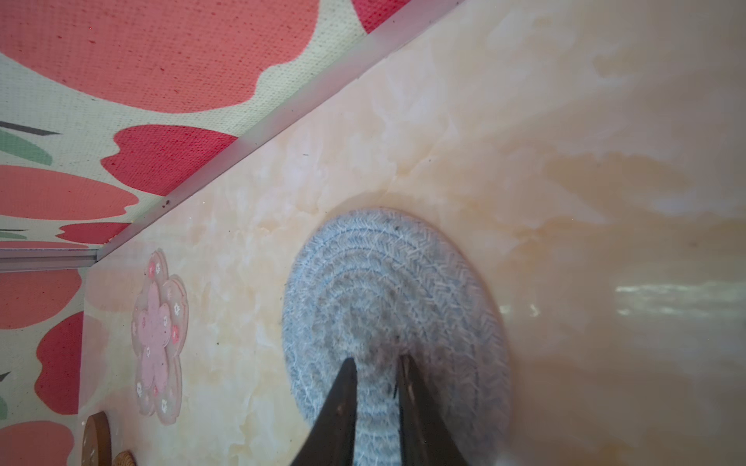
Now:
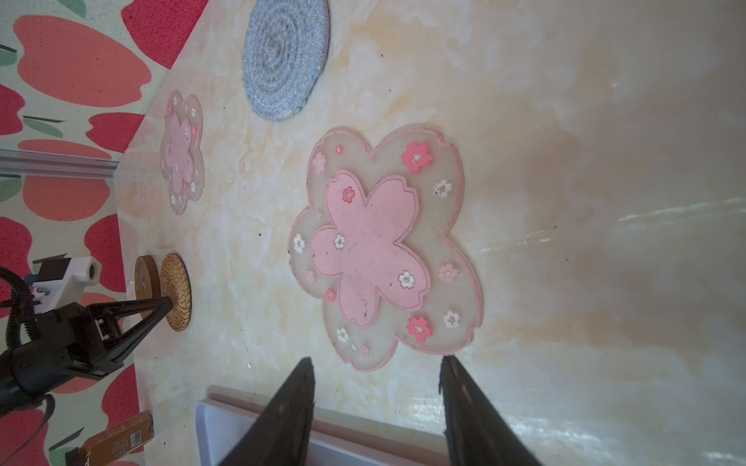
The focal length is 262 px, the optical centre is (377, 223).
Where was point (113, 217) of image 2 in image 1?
[79, 315]
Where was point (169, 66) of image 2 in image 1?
[162, 194]
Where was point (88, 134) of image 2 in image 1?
[58, 236]
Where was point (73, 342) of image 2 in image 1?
out of view
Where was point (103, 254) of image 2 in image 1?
[57, 366]
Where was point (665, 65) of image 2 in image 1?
out of view
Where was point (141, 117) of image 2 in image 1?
[126, 224]
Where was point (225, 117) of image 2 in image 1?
[218, 358]
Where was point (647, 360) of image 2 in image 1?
out of view
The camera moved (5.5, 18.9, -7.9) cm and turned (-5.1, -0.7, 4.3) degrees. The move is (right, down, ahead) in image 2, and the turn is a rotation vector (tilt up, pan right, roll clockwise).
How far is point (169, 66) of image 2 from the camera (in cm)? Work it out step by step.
Match in image 1: (162, 194)
Lens distortion: small, but non-square pixels can throw off triangulation
Depth ≈ 41.6 cm
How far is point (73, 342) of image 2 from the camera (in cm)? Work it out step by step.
Match in image 1: out of view, so can't triangulate
Depth ≈ 28.7 cm
